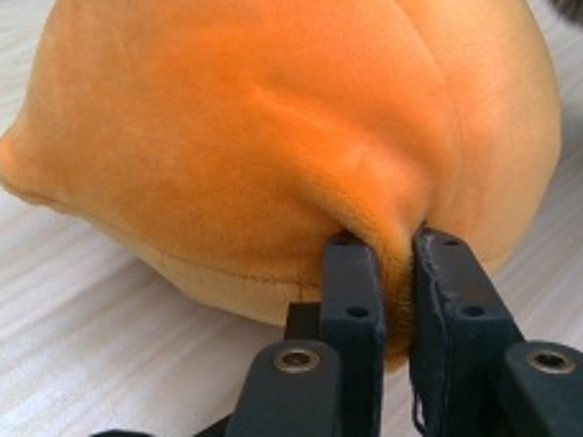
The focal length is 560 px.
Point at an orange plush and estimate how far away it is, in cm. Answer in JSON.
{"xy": [292, 90], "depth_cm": 9.4}
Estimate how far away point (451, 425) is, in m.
0.080
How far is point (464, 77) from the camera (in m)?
0.105
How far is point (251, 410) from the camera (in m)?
0.062
